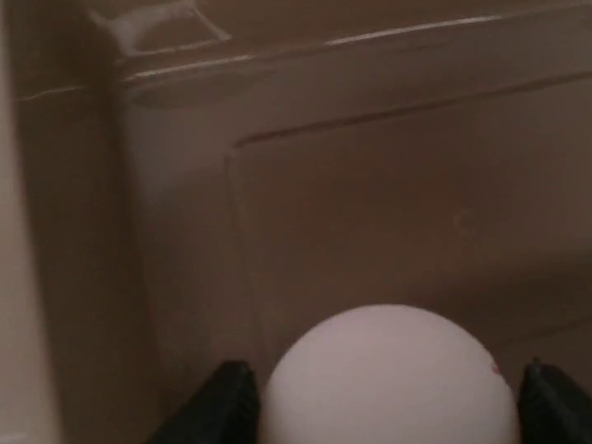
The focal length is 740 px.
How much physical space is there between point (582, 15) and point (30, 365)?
24.9 centimetres

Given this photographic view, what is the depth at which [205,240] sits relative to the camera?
0.854ft

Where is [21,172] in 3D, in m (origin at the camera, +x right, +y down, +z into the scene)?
(-0.061, -0.011, 0.176)

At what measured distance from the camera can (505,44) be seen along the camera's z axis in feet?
0.957

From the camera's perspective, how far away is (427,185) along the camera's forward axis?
27.6cm

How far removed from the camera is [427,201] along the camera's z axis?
274 mm

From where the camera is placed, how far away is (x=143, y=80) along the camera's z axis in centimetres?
26.9

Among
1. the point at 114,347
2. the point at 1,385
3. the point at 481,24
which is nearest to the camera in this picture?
the point at 1,385

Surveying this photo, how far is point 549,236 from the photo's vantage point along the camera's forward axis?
278mm

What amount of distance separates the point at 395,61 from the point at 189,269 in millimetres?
111

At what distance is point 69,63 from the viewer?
233 millimetres

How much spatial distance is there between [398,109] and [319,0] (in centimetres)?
4.9

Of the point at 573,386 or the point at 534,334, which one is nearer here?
the point at 573,386

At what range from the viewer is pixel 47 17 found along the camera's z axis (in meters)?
0.218

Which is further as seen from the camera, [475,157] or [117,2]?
[475,157]

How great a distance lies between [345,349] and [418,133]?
7.28 inches

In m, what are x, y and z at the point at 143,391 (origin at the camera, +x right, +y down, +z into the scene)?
(-0.046, 0.052, 0.232)

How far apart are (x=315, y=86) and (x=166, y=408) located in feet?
0.412

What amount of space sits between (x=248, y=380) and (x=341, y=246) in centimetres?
16.0

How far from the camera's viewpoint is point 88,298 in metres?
0.202

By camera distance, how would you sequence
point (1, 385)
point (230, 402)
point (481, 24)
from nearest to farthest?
point (230, 402) → point (1, 385) → point (481, 24)

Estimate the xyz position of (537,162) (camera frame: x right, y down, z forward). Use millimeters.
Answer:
(94, -23, 284)

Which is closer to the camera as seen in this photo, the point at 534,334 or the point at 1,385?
the point at 1,385
